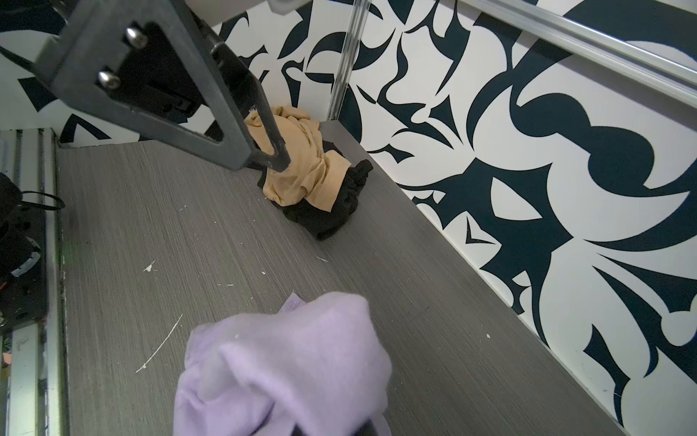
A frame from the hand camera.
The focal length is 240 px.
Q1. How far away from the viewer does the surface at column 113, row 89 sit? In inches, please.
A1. About 4.4 in from the camera.

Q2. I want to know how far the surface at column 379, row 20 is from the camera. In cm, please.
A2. That's 66.2 cm.

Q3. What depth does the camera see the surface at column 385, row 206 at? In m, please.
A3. It's roughly 0.640 m from the lens.

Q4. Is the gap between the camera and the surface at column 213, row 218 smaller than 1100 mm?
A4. Yes

